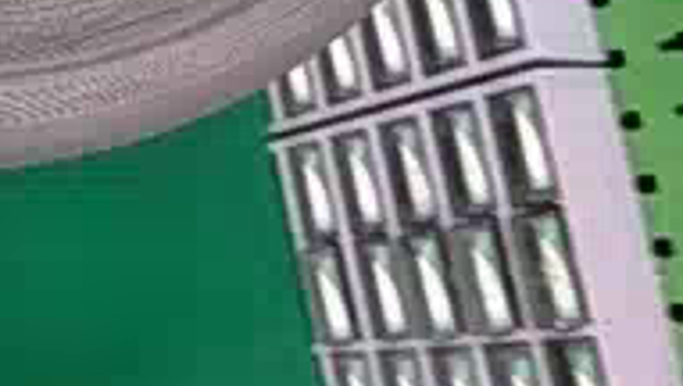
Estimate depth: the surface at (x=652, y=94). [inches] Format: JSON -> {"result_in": 23.8}
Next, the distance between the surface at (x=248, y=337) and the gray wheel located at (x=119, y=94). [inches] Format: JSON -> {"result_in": 18.2}
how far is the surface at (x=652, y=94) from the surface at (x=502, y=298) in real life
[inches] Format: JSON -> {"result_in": 8.5}
